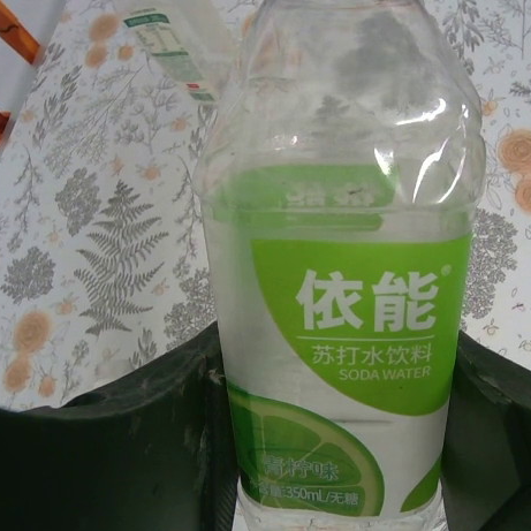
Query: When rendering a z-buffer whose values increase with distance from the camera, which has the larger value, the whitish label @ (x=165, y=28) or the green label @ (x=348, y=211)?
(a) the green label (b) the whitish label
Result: b
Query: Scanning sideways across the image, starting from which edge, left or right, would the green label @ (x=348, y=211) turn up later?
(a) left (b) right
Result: a
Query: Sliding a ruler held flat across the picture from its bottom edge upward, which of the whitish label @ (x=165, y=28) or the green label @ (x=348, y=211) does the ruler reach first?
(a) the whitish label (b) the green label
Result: b
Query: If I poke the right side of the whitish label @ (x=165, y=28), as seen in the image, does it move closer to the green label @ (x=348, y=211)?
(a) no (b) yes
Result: a
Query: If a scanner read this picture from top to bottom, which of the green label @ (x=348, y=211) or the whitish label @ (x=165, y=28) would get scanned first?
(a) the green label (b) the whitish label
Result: b
